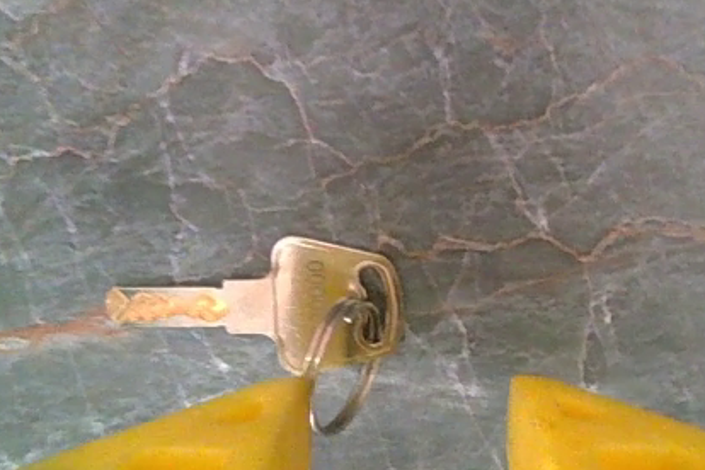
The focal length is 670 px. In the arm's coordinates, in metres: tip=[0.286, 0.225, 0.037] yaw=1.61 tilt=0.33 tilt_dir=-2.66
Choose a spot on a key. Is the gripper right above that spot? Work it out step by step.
Key: pixel (281, 307)
Where the gripper would land: (427, 344)
Error right in the picture ~ -0.025 m
Error up in the picture ~ 0.006 m
Picture right, in the arm's axes = (cos(yaw), sin(yaw)) = (cos(1.61), sin(1.61)) = (-0.039, 0.999)
Picture up, in the arm's axes = (-sin(yaw), cos(yaw)) = (-0.999, -0.039)
Move = error right * picture right + error up * picture up = -0.025 * (-0.039, 0.999) + 0.006 * (-0.999, -0.039) = (-0.005, -0.025) m
New position = tip + move = (0.286, 0.225) + (-0.005, -0.025) = (0.281, 0.200) m
Distance to move = sqrt((-0.005)**2 + (-0.025)**2) = 0.025 m
Lined up (within 0.02 m)? 0.025 >= 0.02, so no
